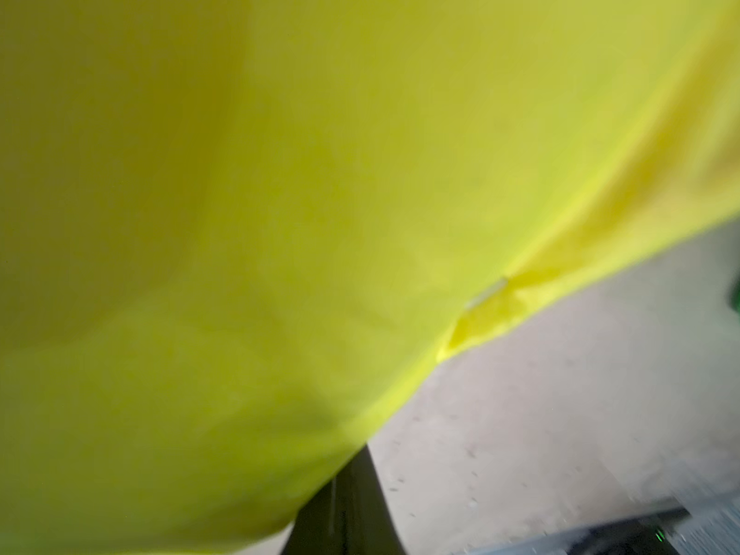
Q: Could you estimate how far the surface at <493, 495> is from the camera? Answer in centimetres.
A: 20.6 centimetres, roughly.
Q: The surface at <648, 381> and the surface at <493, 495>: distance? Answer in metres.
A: About 0.109 metres.
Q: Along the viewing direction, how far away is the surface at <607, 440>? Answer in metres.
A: I'd say 0.210 metres.
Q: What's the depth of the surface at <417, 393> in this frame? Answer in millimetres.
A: About 119 millimetres from the camera.
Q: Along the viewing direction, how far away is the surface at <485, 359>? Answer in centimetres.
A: Roughly 12.0 centimetres.
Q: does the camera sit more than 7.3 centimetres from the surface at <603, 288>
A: Yes
